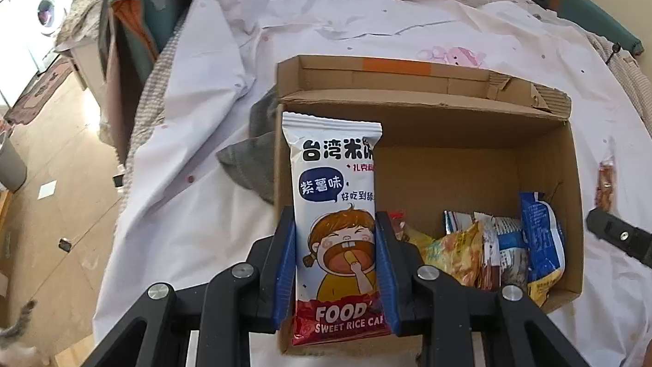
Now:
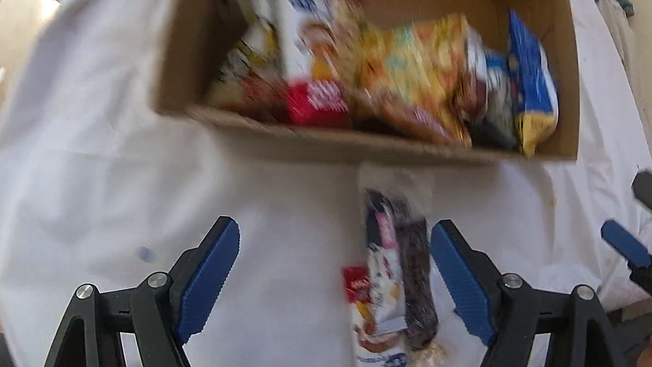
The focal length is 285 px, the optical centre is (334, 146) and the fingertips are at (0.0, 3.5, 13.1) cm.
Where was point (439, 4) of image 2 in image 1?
[464, 181]
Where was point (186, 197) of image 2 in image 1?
out of view
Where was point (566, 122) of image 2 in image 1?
[573, 262]
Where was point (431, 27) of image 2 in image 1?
[455, 240]
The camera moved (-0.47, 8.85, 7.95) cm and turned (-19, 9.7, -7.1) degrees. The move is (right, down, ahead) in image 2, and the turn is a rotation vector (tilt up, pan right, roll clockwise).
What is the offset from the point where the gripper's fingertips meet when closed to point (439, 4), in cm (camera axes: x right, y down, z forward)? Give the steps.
Match in image 1: (464, 181)
Lens distortion: too large to triangulate
Depth: about 23.7 cm
Right of the camera: about 10.1 cm
Down from the camera: about -13.6 cm
Offset = (right, down, depth) - fingertips = (10.1, -13.6, 23.7) - (0.0, 3.5, 13.1) = (10.1, -17.1, 10.6) cm
Would closing now pinch that exact spot? no
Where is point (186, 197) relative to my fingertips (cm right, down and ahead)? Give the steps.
Match in image 1: out of view, so can't triangulate
Depth: about 16.2 cm
Right of the camera: about -9.4 cm
Down from the camera: about 3.2 cm
Offset = (right, down, depth) - fingertips = (-9.4, 3.2, 16.2) - (0.0, 3.5, 13.1) = (-9.4, -0.3, 3.1) cm
Would closing now pinch that exact spot? no
